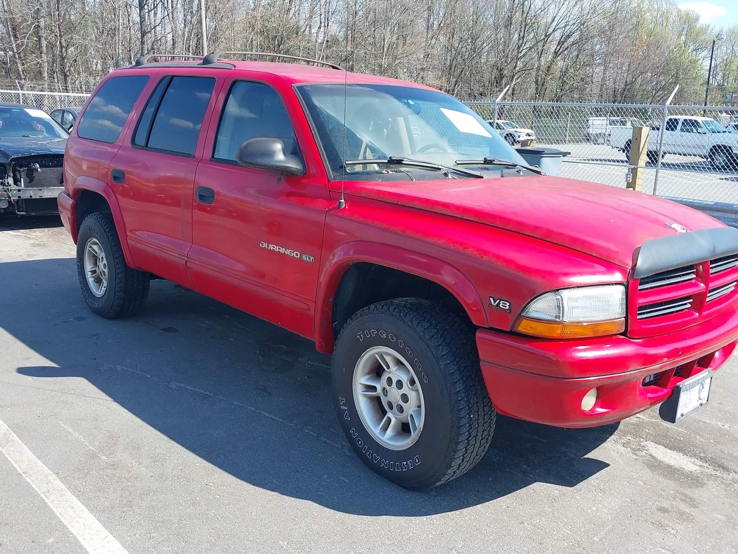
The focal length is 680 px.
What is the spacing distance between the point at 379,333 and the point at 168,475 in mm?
1219

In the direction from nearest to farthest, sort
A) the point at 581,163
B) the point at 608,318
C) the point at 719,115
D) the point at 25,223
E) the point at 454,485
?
the point at 608,318
the point at 454,485
the point at 25,223
the point at 581,163
the point at 719,115

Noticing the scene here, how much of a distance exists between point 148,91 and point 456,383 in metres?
3.37

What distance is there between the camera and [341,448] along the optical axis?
3583 millimetres

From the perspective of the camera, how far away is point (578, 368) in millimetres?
2622

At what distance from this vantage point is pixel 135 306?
543 centimetres

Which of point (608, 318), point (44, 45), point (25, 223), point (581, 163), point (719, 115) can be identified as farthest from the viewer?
point (44, 45)

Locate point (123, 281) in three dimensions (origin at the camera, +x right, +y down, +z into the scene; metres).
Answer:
(-1.85, 0.04, 5.20)

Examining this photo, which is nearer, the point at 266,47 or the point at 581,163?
the point at 581,163

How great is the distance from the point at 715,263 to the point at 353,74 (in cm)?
247

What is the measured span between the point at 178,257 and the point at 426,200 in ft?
6.74

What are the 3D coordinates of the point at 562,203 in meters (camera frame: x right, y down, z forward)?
(0.93, -0.35, 3.22)

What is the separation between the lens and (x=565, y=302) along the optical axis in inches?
103

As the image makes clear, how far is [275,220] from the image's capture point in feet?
12.2

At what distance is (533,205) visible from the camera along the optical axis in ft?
10.2

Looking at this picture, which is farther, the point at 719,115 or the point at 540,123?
the point at 719,115

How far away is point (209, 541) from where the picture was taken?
2.80m

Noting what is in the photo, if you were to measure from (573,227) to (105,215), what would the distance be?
152 inches

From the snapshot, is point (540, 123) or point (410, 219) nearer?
point (410, 219)

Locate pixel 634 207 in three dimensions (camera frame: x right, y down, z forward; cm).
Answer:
(131, -34, 330)

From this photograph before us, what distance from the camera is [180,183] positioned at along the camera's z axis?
4.38 metres

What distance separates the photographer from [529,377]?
105 inches

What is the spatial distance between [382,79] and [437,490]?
2617 mm
